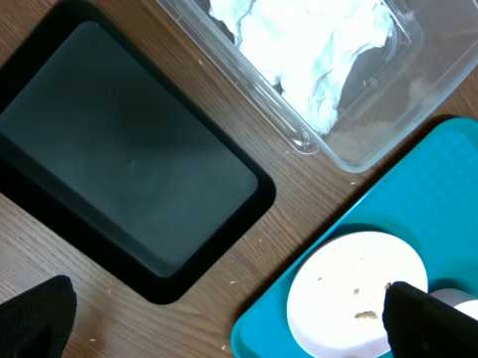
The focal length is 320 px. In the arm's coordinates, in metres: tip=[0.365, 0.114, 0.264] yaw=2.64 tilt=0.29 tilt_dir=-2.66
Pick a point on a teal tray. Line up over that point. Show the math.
Teal tray: pixel (452, 202)
Spot straight below the gripper: (191, 157)
Offset right in the image ≈ 0.334 m
Offset up in the image ≈ -0.061 m
Image right, in the arm's axes = (cos(yaw), sin(yaw)) = (cos(2.64), sin(2.64)) = (-0.877, 0.481)
Image up, in the arm's axes = (-sin(yaw), cos(yaw)) = (-0.481, -0.877)
Move = offset right × image right + offset up × image up = 0.334 × (-0.877, 0.481) + (-0.061) × (-0.481, -0.877) = (-0.264, 0.214) m
New position = tip + move = (0.365, 0.114) + (-0.264, 0.214) = (0.101, 0.328) m
Distance to move = √((-0.264)² + 0.214²) = 0.340 m
Lined up to begin with (within 0.02 m)? 0.340 ≥ 0.02, so no
